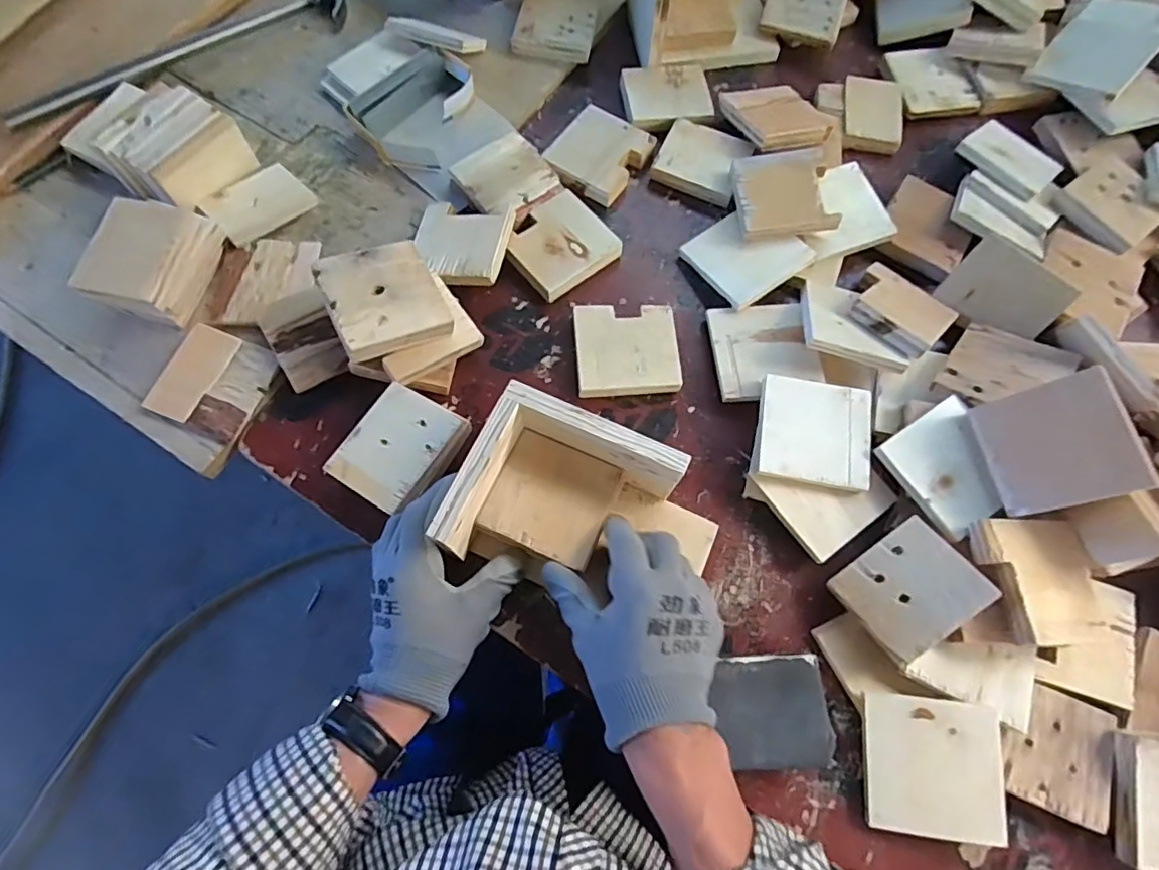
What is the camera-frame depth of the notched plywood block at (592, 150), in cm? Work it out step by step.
Edge pixels: (624, 119), (570, 185)
Real span across the line of sight ≈ 8.8 cm
Span in the image = √((624 - 570)² + (185 - 119)²) = 85 px
Focal length ≈ 570 px
Depth = focal length × real span / span in the image = 570 × 8.8 / 85 = 59.0 cm
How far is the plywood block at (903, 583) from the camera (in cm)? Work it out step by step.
Edge pixels: (865, 629), (960, 554)
Real span across the line of sight ≈ 9.2 cm
Span in the image = √((960 - 865)² + (629 - 554)²) = 121 px
Depth = focal length × real span / span in the image = 570 × 9.2 / 121 = 43.3 cm
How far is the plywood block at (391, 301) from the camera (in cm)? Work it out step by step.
Edge pixels: (329, 314), (434, 278)
Real span across the line of sight ≈ 9.3 cm
Span in the image = √((434 - 329)² + (314 - 278)²) = 111 px
Depth = focal length × real span / span in the image = 570 × 9.3 / 111 = 47.8 cm
